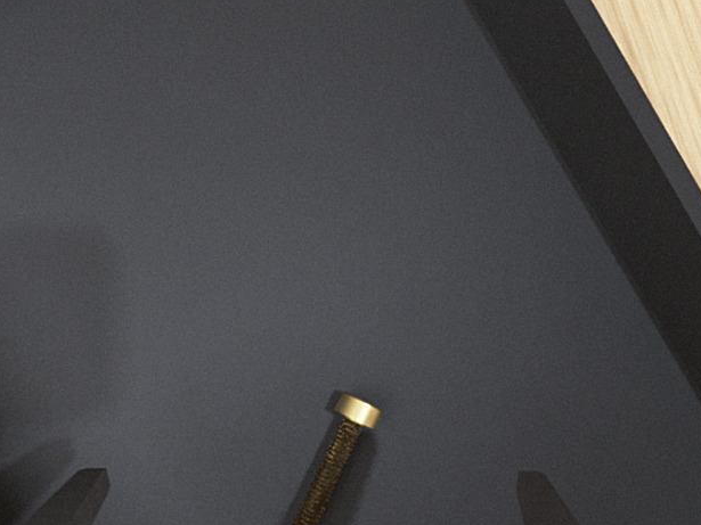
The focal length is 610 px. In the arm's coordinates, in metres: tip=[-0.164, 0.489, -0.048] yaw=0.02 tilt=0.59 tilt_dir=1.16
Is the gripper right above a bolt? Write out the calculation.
Bolt: at (334, 461)
Spot straight below the gripper: (281, 434)
Offset right in the image ≈ 0.010 m
Offset up in the image ≈ -0.005 m
Image right, in the arm's axes = (cos(yaw), sin(yaw)) = (cos(0.02), sin(0.02)) = (1.000, 0.020)
Image up, in the arm's axes = (-sin(yaw), cos(yaw)) = (-0.020, 1.000)
Move = offset right · image right + offset up · image up = 0.010 · (1.000, 0.020) + (-0.005) · (-0.020, 1.000) = (0.010, -0.005) m
Goal = tip + move = (-0.164, 0.489) + (0.010, -0.005) = (-0.154, 0.484) m
Distance to move = √(0.010² + (-0.005)²) = 0.011 m
Lined up (within 0.02 m)? 0.011 < 0.02, so yes
